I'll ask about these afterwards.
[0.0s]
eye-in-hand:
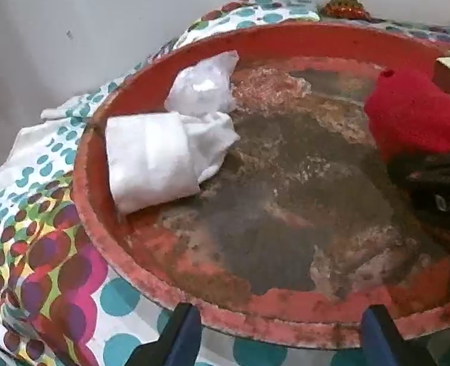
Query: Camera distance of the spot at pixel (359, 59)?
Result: 34.8 centimeters.
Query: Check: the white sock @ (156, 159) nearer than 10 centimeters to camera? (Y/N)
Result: N.
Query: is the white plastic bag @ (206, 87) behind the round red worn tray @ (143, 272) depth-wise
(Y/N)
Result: Y.
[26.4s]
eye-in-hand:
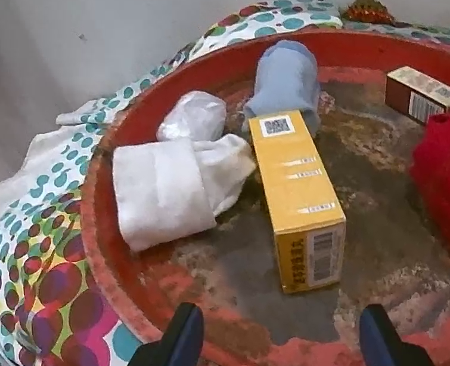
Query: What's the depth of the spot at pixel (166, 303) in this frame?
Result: 18.9 centimeters.
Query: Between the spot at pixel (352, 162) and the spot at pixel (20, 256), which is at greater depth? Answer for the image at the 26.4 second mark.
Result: The spot at pixel (20, 256).
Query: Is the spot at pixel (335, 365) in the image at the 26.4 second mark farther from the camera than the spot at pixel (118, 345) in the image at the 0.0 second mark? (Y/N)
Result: N.
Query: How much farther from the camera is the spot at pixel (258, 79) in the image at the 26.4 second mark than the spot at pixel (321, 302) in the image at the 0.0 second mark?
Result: 10.5 centimeters.
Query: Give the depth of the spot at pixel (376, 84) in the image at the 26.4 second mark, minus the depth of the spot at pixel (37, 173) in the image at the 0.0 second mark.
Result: -21.6 centimeters.
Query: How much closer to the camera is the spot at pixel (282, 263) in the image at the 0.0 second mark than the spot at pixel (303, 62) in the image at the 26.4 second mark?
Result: 7.7 centimeters.
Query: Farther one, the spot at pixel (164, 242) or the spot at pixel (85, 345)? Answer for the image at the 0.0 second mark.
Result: The spot at pixel (164, 242).
